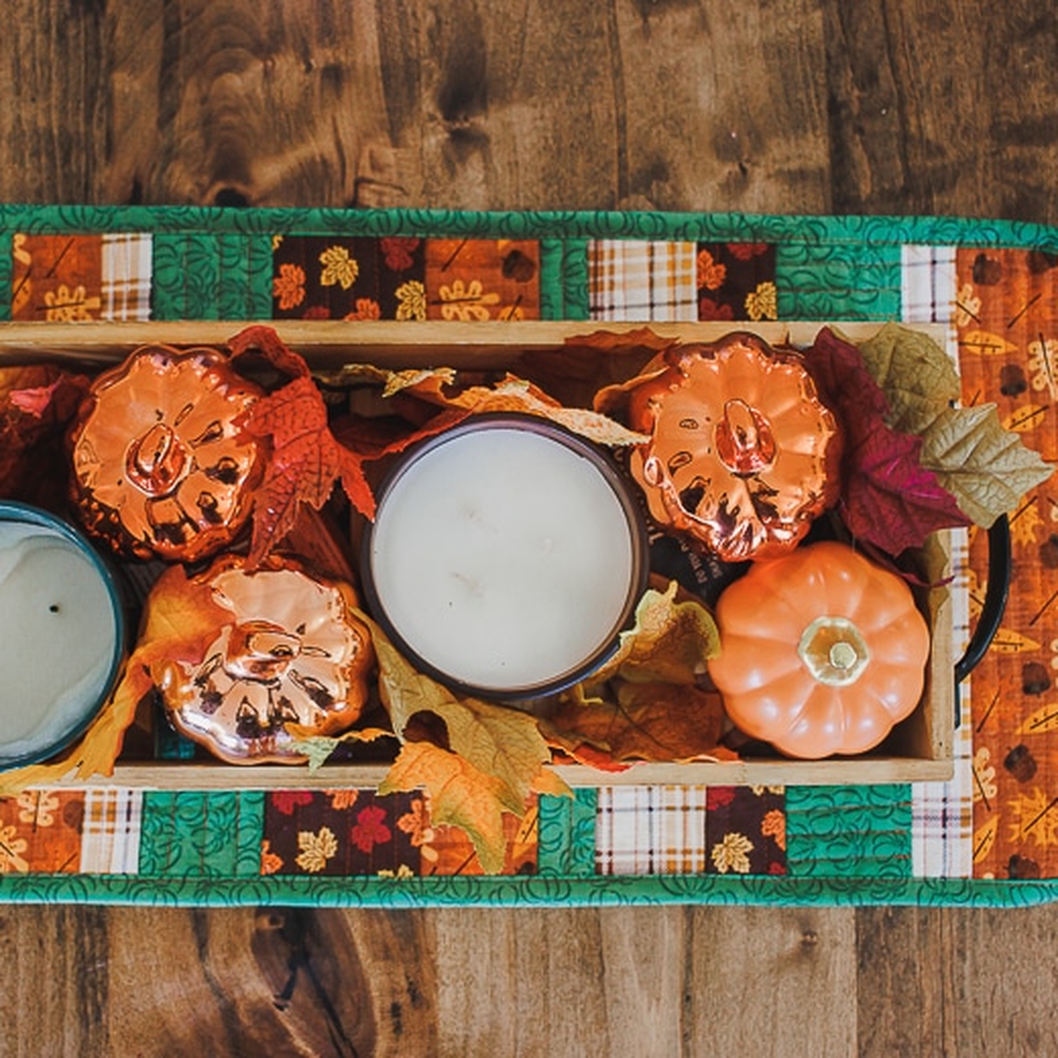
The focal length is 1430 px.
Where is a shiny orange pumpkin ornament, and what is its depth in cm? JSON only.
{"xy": [820, 652], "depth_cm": 49.8}
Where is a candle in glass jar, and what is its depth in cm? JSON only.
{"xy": [505, 556], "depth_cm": 47.2}
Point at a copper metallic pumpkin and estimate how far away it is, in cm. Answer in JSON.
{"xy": [735, 446], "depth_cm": 48.0}
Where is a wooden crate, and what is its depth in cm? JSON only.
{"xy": [328, 346], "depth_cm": 52.5}
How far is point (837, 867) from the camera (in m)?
0.637
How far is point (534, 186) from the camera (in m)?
0.688
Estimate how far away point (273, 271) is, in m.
0.655
